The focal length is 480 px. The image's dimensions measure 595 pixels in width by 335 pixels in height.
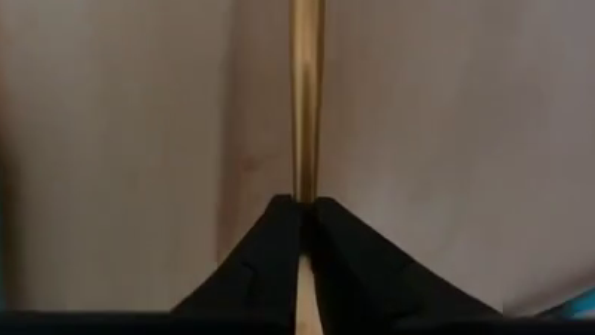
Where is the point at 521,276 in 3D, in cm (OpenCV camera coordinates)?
(6.6, 3.2, 14.8)

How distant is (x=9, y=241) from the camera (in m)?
0.157

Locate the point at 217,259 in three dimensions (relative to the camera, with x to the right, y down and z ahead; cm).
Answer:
(-2.6, 2.9, 15.3)

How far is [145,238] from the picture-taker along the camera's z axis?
0.501ft

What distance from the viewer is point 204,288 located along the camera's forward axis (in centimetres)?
6.6

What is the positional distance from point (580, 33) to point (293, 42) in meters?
0.073

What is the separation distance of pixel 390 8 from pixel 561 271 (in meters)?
0.092

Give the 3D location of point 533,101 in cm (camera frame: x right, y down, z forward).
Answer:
(6.3, -1.8, 13.1)

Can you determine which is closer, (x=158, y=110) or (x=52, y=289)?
(x=158, y=110)

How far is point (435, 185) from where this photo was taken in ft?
0.461

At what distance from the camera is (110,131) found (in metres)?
0.142

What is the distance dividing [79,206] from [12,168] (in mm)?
24

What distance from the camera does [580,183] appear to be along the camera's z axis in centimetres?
13.8

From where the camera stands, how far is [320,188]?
0.470 feet

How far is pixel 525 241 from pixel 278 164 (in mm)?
75

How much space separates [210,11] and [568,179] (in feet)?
0.358

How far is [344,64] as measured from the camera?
13.1 cm

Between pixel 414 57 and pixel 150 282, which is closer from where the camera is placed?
pixel 414 57

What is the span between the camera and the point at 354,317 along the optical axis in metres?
0.074

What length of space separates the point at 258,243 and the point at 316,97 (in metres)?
0.063

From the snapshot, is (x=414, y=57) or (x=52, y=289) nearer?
(x=414, y=57)
